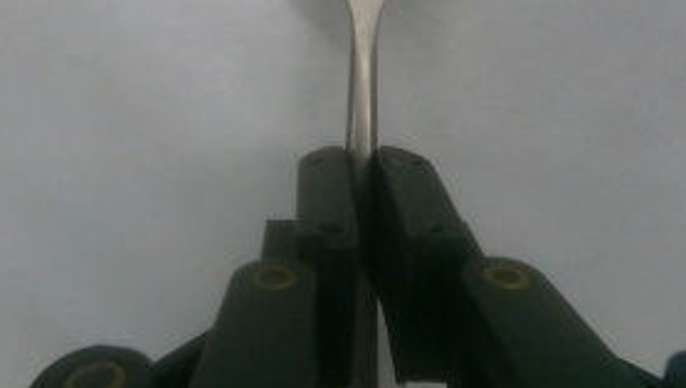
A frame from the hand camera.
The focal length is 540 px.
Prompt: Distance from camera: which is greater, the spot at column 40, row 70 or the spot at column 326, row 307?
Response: the spot at column 40, row 70

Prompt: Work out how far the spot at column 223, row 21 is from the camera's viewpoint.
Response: about 120 millimeters

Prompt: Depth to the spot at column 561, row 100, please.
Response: about 125 millimeters

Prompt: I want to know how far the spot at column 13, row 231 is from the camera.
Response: about 127 millimeters

